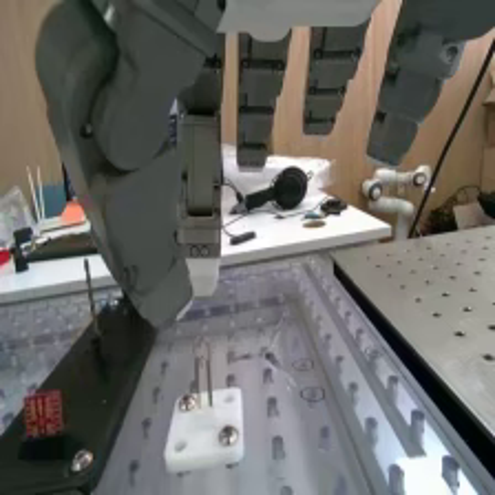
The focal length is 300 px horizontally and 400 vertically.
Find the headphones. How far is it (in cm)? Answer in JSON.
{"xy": [290, 188], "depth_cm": 94.9}
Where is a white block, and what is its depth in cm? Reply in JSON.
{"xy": [204, 443], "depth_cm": 15.2}
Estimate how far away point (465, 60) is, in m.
2.595
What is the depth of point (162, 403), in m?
0.190
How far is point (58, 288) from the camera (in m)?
0.649
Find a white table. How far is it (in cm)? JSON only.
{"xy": [303, 235], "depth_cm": 71.2}
